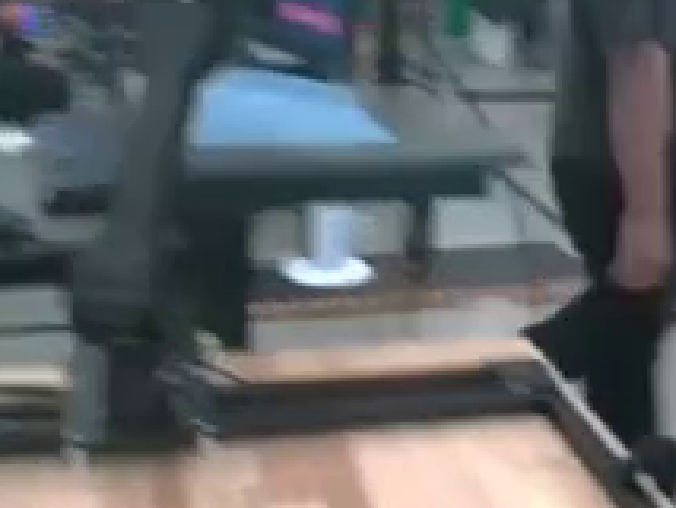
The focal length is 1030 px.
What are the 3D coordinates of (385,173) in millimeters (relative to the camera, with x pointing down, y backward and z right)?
(-95, -1264, 58)

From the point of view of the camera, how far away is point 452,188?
130.8 centimetres

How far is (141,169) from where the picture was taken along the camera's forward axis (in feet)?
2.83

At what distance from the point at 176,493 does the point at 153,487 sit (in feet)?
0.07

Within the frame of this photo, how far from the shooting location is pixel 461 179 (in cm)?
130.4

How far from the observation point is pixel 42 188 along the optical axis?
4.233ft

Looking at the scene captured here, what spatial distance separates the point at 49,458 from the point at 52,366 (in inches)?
6.69

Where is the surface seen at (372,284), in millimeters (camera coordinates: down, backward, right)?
(109, -3557, 122)

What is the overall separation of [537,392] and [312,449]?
8.75 inches

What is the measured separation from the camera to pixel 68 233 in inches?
46.75

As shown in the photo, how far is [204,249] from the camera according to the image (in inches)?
46.95

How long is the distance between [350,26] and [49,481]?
0.86 meters

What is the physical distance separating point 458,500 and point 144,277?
1.001 ft

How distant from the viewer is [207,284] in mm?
1178

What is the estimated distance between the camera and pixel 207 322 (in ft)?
3.76

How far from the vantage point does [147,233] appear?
2.762 ft

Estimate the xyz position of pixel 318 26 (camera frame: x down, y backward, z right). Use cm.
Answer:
(-30.5, -145.2, -2.4)
